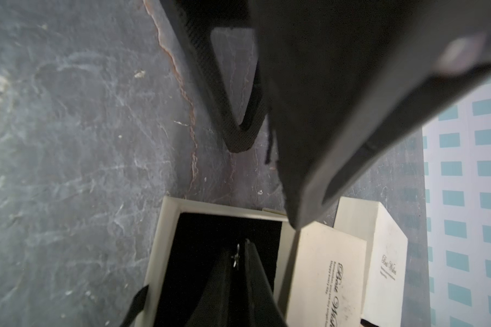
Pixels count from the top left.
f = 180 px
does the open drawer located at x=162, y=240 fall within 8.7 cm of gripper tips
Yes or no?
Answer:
yes
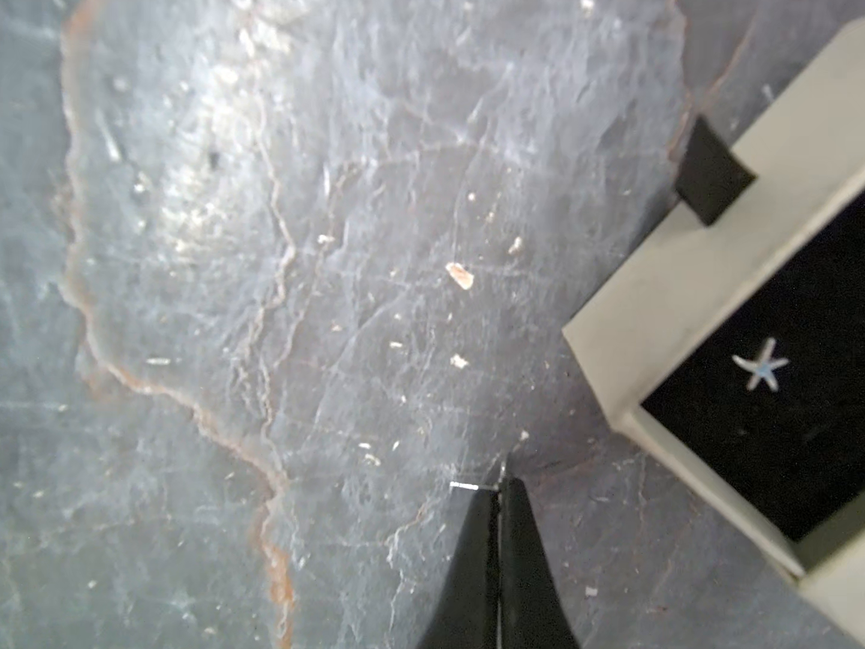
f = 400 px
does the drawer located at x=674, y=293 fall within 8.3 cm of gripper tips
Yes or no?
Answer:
yes
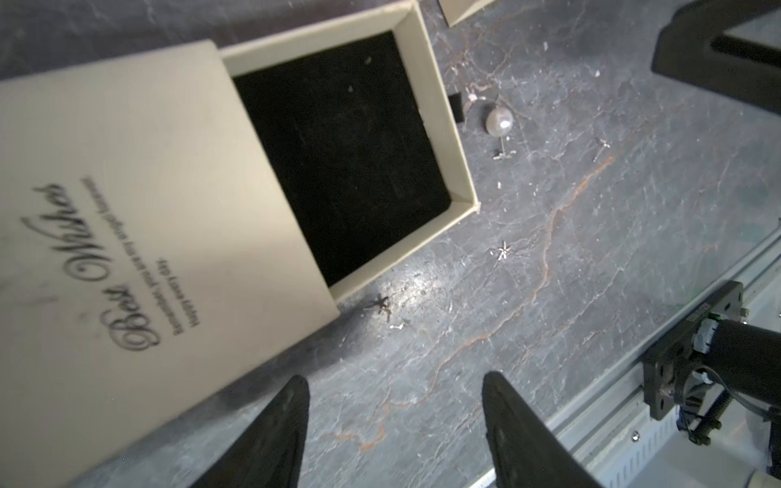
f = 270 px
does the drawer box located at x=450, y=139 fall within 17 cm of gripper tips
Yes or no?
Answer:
yes
